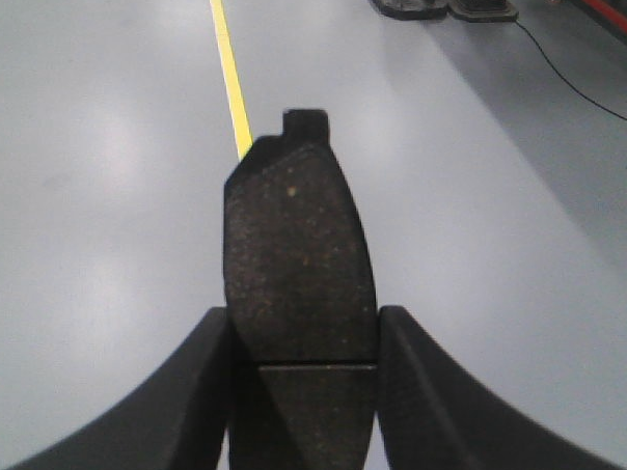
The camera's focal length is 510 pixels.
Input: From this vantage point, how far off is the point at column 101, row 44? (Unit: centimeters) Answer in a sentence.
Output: From the lens, the point at column 101, row 44 is about 219.8 centimeters away.
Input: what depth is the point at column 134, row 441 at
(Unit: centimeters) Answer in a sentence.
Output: Along the camera's viewing axis, the point at column 134, row 441 is 7.5 centimeters out.
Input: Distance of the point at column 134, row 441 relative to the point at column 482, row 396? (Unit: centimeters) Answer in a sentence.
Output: The vector from the point at column 482, row 396 to the point at column 134, row 441 has a length of 5.6 centimeters.
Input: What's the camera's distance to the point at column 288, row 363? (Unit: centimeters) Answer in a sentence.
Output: Along the camera's viewing axis, the point at column 288, row 363 is 12.1 centimeters out.
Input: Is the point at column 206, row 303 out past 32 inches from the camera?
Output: Yes
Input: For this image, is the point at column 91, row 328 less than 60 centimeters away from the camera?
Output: No
